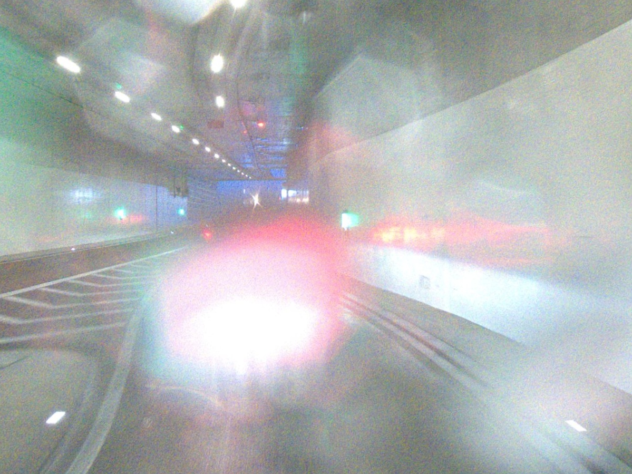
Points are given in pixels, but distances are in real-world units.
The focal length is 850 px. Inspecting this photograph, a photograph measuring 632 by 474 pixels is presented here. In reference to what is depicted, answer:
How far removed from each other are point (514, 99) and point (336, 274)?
11.6 metres

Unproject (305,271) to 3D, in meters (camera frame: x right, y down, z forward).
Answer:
(-0.28, 0.90, 23.63)

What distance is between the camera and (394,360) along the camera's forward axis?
9.20 metres

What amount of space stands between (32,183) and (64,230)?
4221 millimetres

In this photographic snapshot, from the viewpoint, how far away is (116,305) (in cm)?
1455

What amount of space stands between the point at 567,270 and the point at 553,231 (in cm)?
53

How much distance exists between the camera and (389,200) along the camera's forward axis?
16.7 metres

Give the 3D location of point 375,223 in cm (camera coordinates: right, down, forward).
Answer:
(126, -27, 1805)

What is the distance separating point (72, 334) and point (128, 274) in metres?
11.2

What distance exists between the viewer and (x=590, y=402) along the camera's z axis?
22.9 feet

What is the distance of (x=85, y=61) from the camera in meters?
20.6

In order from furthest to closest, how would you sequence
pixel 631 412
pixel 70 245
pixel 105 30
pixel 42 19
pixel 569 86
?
pixel 70 245, pixel 105 30, pixel 42 19, pixel 569 86, pixel 631 412

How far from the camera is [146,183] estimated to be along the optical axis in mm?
52595

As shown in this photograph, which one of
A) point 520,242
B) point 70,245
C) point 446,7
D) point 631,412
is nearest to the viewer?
point 631,412

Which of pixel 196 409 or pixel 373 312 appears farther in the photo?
pixel 373 312

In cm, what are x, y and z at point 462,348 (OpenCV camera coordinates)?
(172, 124, 997)

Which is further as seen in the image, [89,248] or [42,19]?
[89,248]

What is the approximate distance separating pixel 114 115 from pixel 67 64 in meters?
10.9

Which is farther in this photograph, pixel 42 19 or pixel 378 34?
pixel 378 34

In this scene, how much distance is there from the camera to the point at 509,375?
8.20 m

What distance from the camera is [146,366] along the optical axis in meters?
8.89

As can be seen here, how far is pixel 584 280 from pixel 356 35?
36.0ft

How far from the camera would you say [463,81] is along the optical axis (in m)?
12.3
